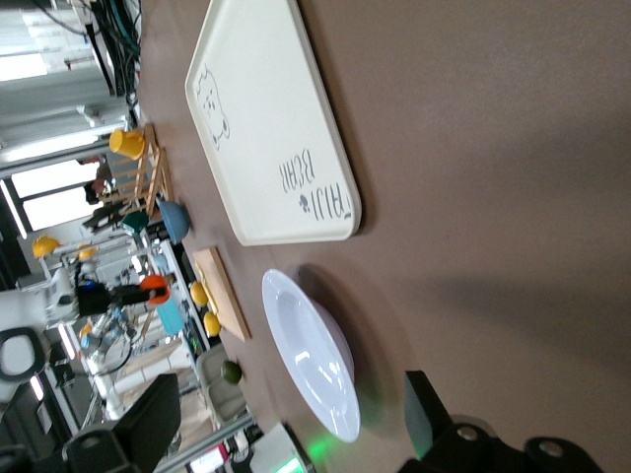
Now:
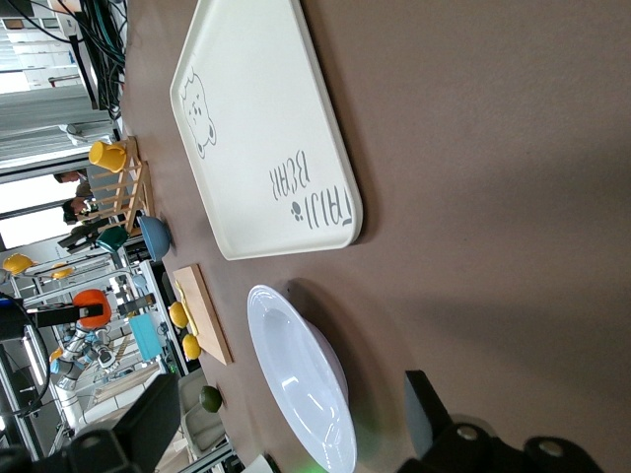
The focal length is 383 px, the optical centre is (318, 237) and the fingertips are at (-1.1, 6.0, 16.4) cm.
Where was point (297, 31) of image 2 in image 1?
[298, 41]
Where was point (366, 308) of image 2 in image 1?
[367, 292]
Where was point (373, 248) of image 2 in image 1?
[371, 240]
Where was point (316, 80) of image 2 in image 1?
[317, 87]
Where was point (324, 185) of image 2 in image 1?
[328, 182]
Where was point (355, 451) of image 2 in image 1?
[359, 420]
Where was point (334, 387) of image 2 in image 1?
[340, 362]
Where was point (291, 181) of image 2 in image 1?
[298, 176]
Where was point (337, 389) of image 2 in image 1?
[343, 364]
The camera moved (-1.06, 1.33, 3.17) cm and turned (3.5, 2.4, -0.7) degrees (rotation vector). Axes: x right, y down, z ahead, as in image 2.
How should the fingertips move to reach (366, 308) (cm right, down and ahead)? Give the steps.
Same point in image 1: (367, 292)
Lens distortion: small
Corrected for the turn = (367, 292) rotated by (-3.5, -2.4, 0.7) degrees = (350, 316)
Shift in x = 350 − 366 = -16 px
Pixels from centre = 350 − 318 = 32 px
Depth = (focal length × move right − pixels from centre × move ahead) ÷ shift = (383 × (-1.06) − 32 × 3.17) ÷ (-16) = (-405.98 − 101.44) ÷ (-16) = -507.42 ÷ (-16) = 31.7 cm
Right of the camera = (x − centre x) × depth ÷ focal length = (366 − 318) × 31.7 ÷ 383 = 4.0 cm
Down from the camera = (y − centre y) × depth ÷ focal length = (308 − 237) × 31.7 ÷ 383 = 5.9 cm
From the fingertips = (right, down, depth) − fingertips = (4.0, 5.9, 31.7) − (-1.1, 6.0, 16.4) = (5.1, -0.1, 15.3) cm
Is that point where the fingertips would close? no
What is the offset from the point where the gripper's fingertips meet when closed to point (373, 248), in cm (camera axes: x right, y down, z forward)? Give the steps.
Same point in image 1: (371, 240)
Lens distortion: small
Corrected for the turn = (371, 240) rotated by (-3.5, -2.4, 0.7) degrees = (355, 264)
Shift in x = 355 − 373 = -18 px
Pixels from centre = 355 − 318 = 37 px
Depth = (focal length × move right − pixels from centre × move ahead) ÷ shift = (383 × (-1.06) − 37 × 3.17) ÷ (-18) = (-405.98 − 117.29) ÷ (-18) = -523.27 ÷ (-18) = 29.1 cm
Right of the camera = (x − centre x) × depth ÷ focal length = (373 − 318) × 29.1 ÷ 383 = 4.2 cm
Down from the camera = (y − centre y) × depth ÷ focal length = (248 − 237) × 29.1 ÷ 383 = 0.8 cm
From the fingertips = (right, down, depth) − fingertips = (4.2, 0.8, 29.1) − (-1.1, 6.0, 16.4) = (5.3, -5.2, 12.7) cm
Is that point where the fingertips would close? no
